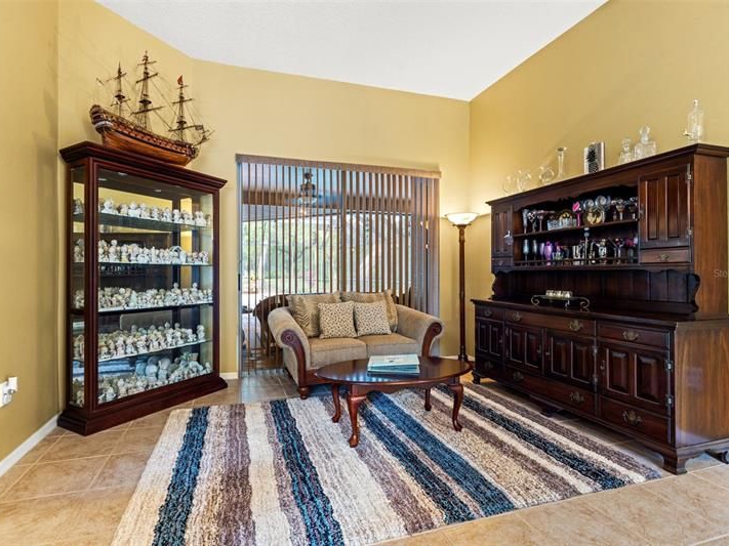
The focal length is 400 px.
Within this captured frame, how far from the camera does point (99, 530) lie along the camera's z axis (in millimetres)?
1760

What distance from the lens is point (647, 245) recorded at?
2.77 metres

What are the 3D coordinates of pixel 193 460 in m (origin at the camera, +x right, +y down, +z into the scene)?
(-1.04, 1.14, 2.41)

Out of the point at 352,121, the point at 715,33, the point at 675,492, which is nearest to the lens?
the point at 675,492

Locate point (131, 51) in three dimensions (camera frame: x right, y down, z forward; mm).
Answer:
(-2129, -2022, 3607)

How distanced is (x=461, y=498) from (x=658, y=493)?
1.05 meters

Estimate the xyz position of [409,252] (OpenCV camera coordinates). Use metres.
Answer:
(0.55, -0.25, 5.04)

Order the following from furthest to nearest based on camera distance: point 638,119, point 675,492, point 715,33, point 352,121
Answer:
point 352,121 → point 638,119 → point 715,33 → point 675,492

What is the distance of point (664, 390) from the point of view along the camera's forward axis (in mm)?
2414

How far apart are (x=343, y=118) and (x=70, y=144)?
9.18ft

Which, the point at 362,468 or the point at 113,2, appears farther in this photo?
the point at 113,2

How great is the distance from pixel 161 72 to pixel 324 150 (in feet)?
5.94

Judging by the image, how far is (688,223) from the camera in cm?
253

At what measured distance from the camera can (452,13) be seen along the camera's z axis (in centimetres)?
348

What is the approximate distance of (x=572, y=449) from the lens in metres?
2.64

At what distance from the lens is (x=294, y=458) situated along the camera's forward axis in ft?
8.10

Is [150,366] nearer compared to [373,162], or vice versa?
[150,366]

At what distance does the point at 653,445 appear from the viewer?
2462 mm

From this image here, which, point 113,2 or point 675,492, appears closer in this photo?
point 675,492

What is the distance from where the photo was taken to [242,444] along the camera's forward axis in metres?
2.66

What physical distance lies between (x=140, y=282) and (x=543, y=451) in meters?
3.34

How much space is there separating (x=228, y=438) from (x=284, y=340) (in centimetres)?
101

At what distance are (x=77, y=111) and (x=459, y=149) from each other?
417cm
